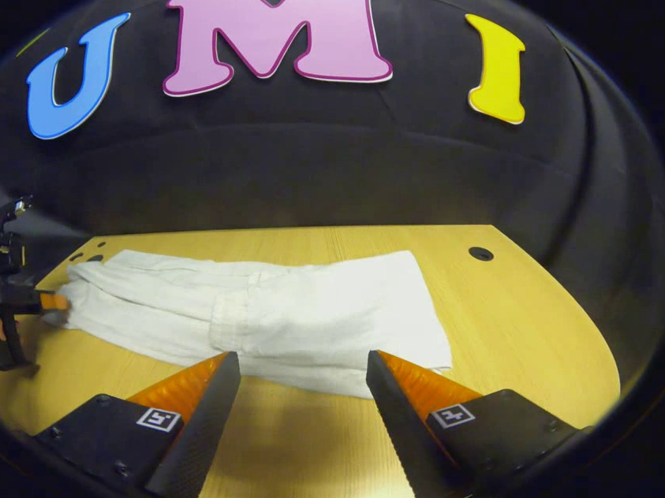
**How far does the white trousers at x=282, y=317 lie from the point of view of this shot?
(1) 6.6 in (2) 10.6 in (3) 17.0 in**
2

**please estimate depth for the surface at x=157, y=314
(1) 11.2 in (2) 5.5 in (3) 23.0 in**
1

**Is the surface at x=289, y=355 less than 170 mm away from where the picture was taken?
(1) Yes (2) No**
2

